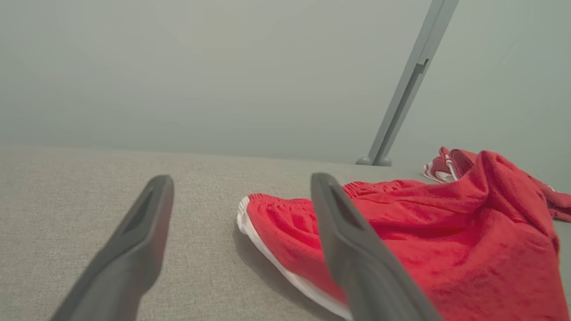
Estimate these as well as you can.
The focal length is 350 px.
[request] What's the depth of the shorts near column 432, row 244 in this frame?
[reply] It's 10 inches away.
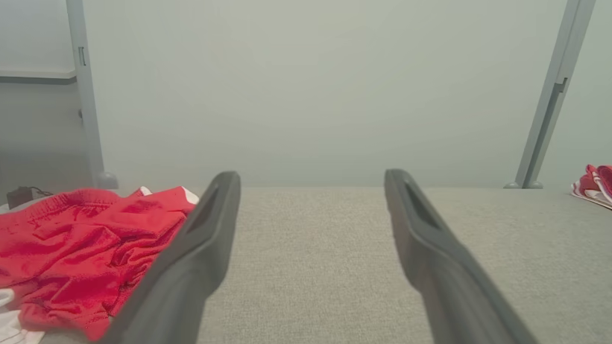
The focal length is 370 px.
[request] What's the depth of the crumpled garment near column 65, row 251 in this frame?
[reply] It's 11 inches away.
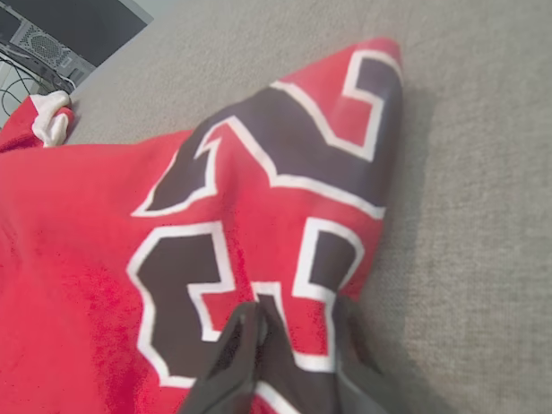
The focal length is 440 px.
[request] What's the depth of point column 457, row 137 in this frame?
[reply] It's 4 inches away.
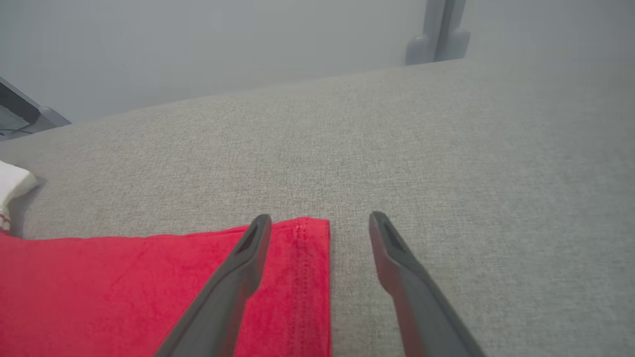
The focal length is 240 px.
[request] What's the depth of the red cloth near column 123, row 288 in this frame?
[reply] It's 6 inches away.
